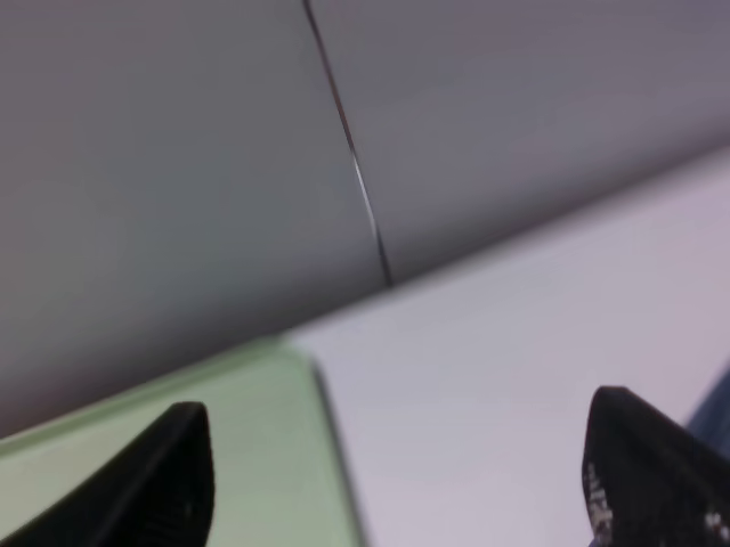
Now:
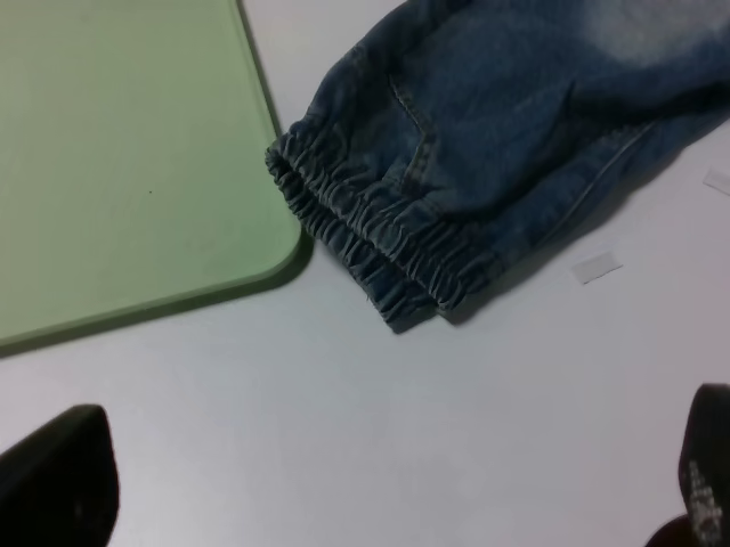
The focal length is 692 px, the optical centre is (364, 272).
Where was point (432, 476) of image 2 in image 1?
out of view
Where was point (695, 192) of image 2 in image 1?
out of view
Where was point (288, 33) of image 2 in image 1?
[413, 527]
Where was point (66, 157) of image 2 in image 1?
out of view
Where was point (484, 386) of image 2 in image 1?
out of view
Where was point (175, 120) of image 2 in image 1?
out of view
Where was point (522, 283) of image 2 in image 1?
out of view
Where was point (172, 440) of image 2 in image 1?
out of view
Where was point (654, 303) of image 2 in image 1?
out of view
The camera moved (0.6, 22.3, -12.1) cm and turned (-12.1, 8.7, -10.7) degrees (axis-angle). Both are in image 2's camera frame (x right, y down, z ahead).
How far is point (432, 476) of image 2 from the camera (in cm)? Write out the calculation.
In image 1: out of view, so can't triangulate
Depth ≈ 34.2 cm
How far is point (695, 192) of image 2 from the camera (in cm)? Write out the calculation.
In image 1: out of view, so can't triangulate
Depth ≈ 42.8 cm
